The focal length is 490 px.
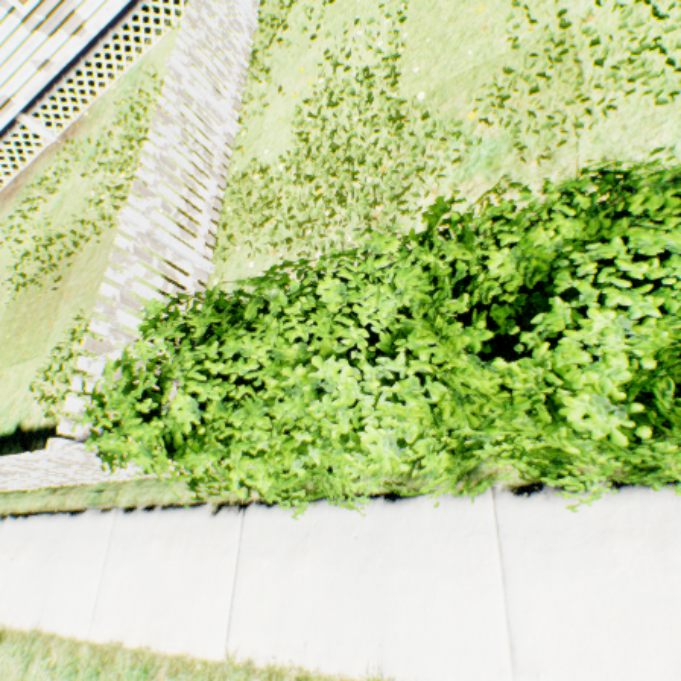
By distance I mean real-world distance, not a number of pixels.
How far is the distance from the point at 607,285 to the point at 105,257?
7.87 meters

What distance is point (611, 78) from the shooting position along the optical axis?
411 centimetres

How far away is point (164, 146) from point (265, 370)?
4476 millimetres

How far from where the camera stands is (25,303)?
29.3ft

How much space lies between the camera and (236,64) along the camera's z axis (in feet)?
24.5

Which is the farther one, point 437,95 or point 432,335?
point 437,95

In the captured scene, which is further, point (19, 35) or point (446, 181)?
point (19, 35)

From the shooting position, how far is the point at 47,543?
570 cm

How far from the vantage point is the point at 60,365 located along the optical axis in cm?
722

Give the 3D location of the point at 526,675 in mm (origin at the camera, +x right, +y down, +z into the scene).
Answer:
(1073, 1915, 2833)

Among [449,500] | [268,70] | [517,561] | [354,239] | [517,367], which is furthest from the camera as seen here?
[268,70]

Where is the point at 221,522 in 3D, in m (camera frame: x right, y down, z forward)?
(-1.06, 1.62, 4.46)

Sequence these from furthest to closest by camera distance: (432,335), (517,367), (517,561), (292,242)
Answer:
(292,242) → (517,561) → (432,335) → (517,367)

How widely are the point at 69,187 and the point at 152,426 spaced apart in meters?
9.40

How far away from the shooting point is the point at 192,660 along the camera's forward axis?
4074 mm

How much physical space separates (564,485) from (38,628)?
17.8 ft

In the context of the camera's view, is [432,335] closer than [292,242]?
Yes

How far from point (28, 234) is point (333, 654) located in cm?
1032

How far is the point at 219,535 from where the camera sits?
4412mm

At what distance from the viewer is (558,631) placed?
282 cm

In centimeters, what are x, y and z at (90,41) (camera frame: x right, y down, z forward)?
(-536, -644, 1039)

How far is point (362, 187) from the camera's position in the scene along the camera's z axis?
5.23 metres

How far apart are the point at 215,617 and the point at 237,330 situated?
272cm
